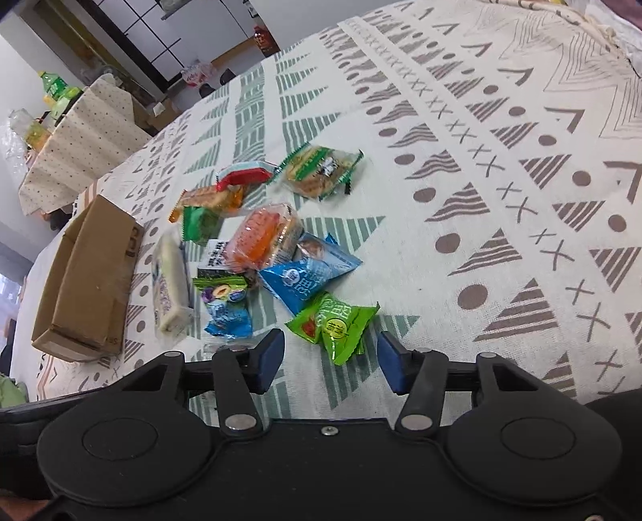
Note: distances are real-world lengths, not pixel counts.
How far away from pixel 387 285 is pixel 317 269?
4.7 centimetres

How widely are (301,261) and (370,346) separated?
2.80 inches

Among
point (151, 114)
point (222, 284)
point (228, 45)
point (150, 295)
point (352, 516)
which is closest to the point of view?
point (352, 516)

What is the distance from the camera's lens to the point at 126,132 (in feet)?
2.590

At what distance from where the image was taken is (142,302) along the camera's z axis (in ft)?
1.013

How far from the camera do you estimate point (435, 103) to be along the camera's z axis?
25.9 centimetres

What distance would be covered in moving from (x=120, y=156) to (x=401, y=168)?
0.975 meters

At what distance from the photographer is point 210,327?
238 millimetres

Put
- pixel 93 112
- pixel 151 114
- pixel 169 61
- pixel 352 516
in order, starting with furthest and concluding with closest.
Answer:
pixel 169 61, pixel 151 114, pixel 93 112, pixel 352 516

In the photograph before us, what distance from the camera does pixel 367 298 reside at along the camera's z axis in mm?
196

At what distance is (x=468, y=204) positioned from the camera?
19.4 cm

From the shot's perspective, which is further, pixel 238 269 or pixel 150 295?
pixel 150 295

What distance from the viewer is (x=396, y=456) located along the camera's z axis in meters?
0.047

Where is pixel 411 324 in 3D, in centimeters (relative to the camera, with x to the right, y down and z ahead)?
(4.9, 3.7, 17.2)

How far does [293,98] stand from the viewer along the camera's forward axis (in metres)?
0.377

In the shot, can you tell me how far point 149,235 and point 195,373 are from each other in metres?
0.363

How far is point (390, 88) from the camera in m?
0.298

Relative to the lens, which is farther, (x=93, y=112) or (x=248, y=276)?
(x=93, y=112)

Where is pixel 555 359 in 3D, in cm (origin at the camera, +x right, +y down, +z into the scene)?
(11.4, 4.8, 11.3)

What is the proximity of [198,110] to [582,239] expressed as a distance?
26.72 inches

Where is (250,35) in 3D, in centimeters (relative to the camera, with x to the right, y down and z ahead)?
(-69.8, -200.5, 199.1)

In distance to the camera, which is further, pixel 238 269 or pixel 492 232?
pixel 238 269

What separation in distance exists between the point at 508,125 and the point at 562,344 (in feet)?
0.630
